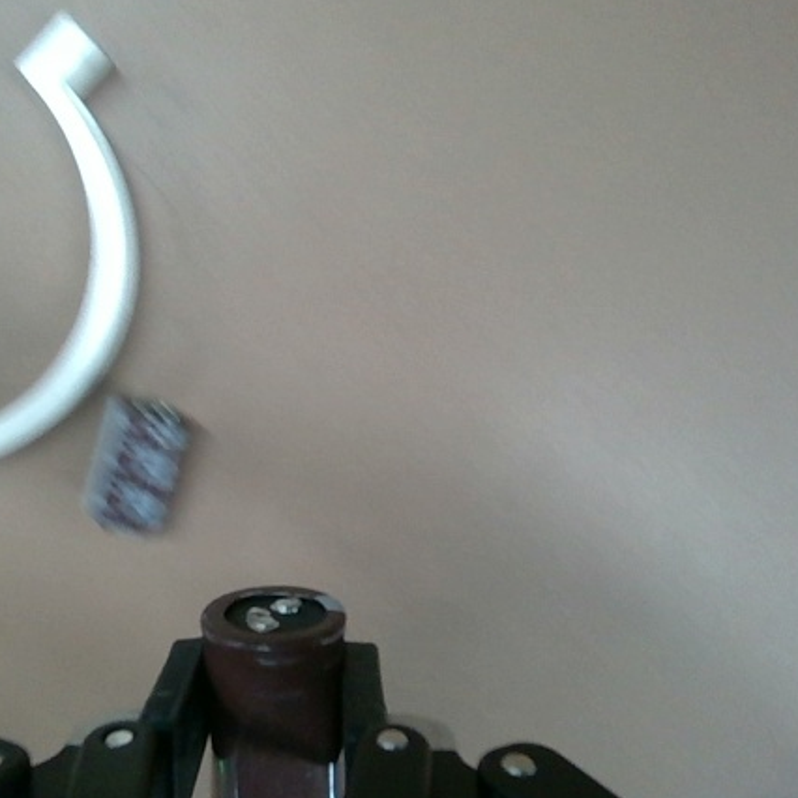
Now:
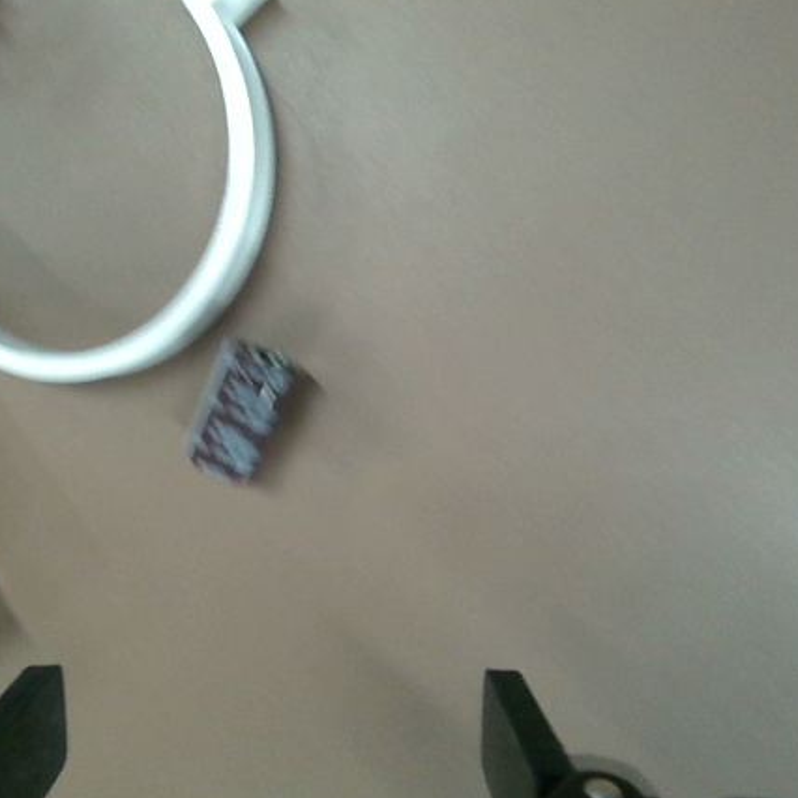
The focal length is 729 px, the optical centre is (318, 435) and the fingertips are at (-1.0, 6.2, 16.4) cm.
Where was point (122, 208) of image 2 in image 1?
out of view
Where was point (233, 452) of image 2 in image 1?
[139, 508]
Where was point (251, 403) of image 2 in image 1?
[151, 459]
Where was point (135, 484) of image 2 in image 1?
[33, 551]
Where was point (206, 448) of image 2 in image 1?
[111, 508]
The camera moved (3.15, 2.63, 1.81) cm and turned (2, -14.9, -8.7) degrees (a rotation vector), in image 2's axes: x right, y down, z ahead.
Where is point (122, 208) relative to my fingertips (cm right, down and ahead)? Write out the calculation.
In image 1: out of view, so can't triangulate
Depth by eye ≈ 28.6 cm
Right of the camera = (x - centre x) · depth / focal length = (122 - 318) · 28.6 / 729 = -7.7 cm
Down from the camera = (y - centre y) · depth / focal length = (208 - 435) · 28.6 / 729 = -8.9 cm
Offset = (right, down, depth) - fingertips = (-7.7, -8.9, 28.6) - (-1.0, 6.2, 16.4) = (-6.7, -15.1, 12.2) cm
Between the fingers? no
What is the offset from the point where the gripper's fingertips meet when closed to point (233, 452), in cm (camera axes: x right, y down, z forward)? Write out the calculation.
In image 1: (139, 508)
Lens distortion: small
Without the rotation = (139, 508) rotated by (-2, 14.9, 8.7) degrees = (321, 518)
Disparity in x = 321 - 233 = 88 px
Pixels from centre = 321 - 318 = 3 px
Depth = (focal length · move right - pixels from centre · move ahead) / disparity = (729 · 3.15 - 3 · 1.81) / 88 = (2296.35 - 5.43) / 88 = 2290.92 / 88 = 26.0 cm
Right of the camera = (x - centre x) · depth / focal length = (233 - 318) · 26.0 / 729 = -3.0 cm
Down from the camera = (y - centre y) · depth / focal length = (452 - 435) · 26.0 / 729 = 0.6 cm
Offset = (right, down, depth) - fingertips = (-3.0, 0.6, 26.0) - (-1.0, 6.2, 16.4) = (-2.0, -5.6, 9.6) cm
Between the fingers? no
